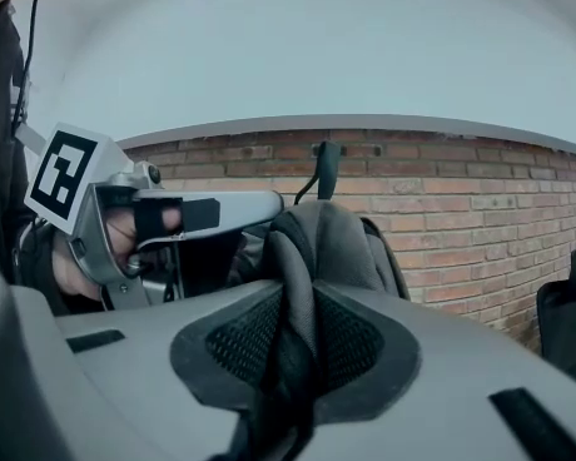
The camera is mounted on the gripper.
Q1. Estimate how far from the lens pixel <157, 46> is. A rough figure will do.
A1. 525 mm.

Q2. Is the gap between the camera and pixel <430, 129> smaller than 250 mm? (Y/N)
A2. N.

Q3. Distance from camera: which is greater, pixel <425, 49> or pixel <142, 89>?
A3. Pixel <142, 89>.

Q4. Tell me how far into the scene pixel <130, 118> sits, measured from the camera. A rough figure will do.
A4. 559 mm.

Q5. what is distance of pixel <460, 224> to the camera
A rough figure will do.
A5. 481 mm.

